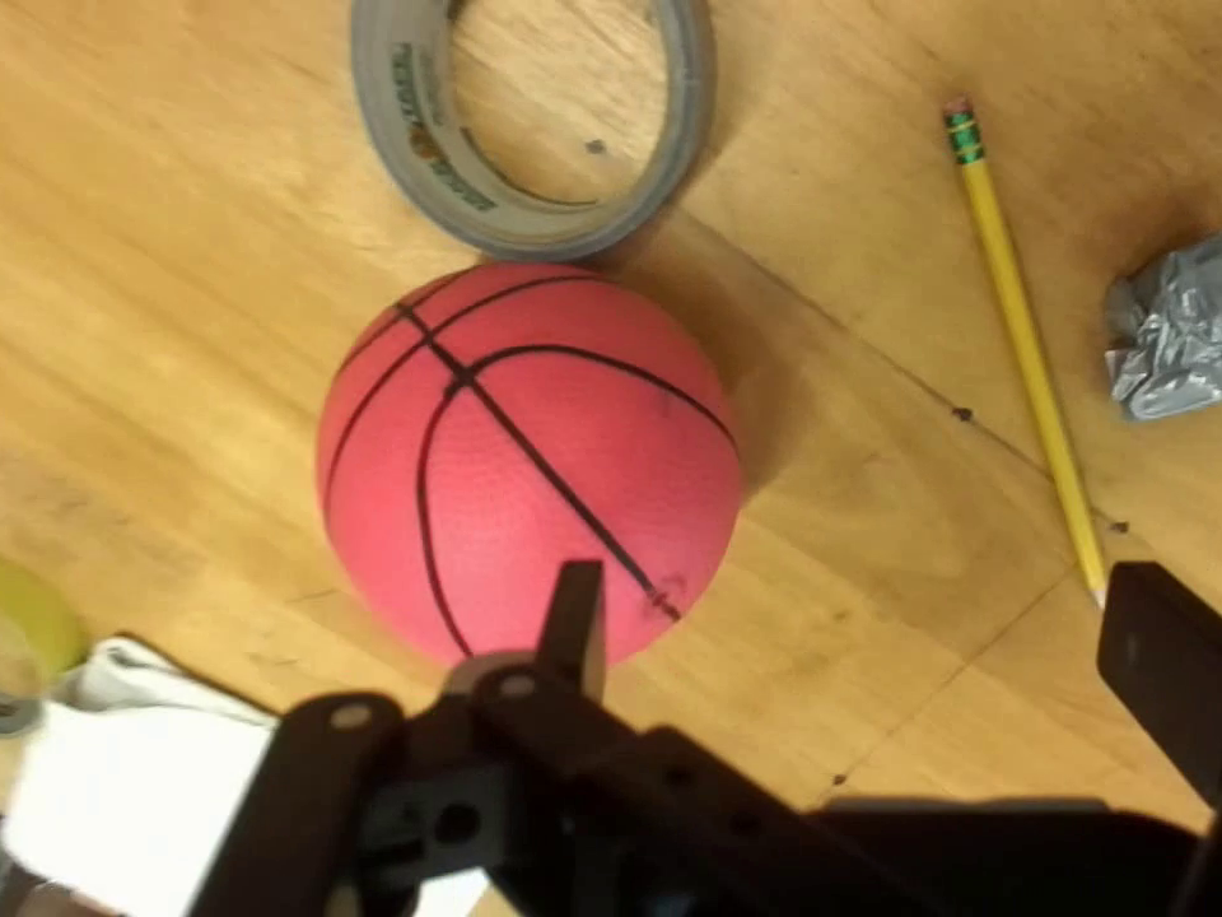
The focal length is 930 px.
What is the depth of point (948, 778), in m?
0.38
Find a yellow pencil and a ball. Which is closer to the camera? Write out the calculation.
Yellow pencil: pixel (957, 112), depth ~ 26.2 cm
Ball: pixel (527, 450), depth ~ 22.0 cm
Comparison: 22.0 < 26.2
Closer to the camera: ball
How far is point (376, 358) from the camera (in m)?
0.23
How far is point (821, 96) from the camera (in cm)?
27.1
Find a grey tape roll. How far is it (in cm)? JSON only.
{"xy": [527, 227], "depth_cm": 26.4}
